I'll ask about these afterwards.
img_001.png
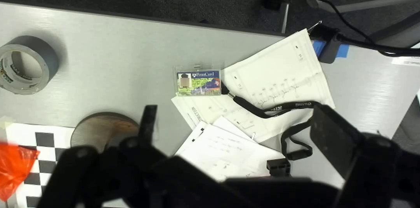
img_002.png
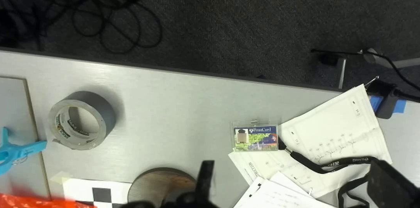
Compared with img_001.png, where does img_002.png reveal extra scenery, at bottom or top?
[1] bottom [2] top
2
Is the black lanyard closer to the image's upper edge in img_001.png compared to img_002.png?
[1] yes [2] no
1
